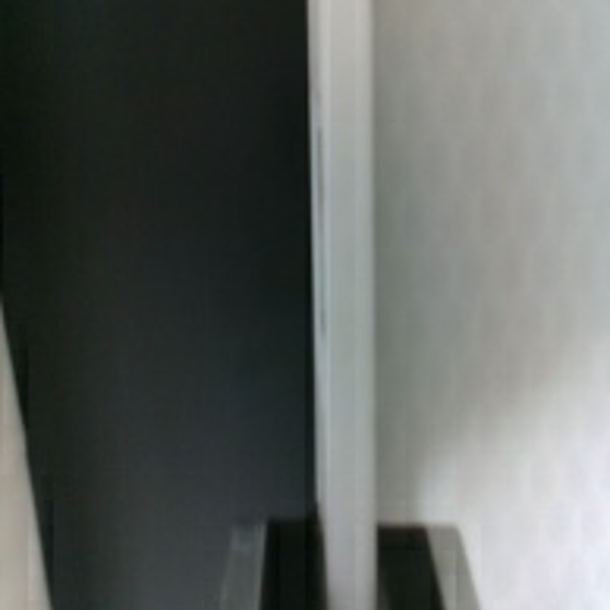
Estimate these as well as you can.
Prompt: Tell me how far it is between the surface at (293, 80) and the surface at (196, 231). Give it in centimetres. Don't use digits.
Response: Three centimetres.

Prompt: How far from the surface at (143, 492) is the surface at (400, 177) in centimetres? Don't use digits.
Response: Eight centimetres.

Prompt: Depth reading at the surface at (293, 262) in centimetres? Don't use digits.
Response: Twelve centimetres.

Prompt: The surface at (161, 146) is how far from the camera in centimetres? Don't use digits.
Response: Twelve centimetres.

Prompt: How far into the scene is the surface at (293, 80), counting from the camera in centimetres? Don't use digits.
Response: Twelve centimetres.

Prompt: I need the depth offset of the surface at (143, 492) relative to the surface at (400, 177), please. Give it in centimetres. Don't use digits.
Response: Four centimetres.

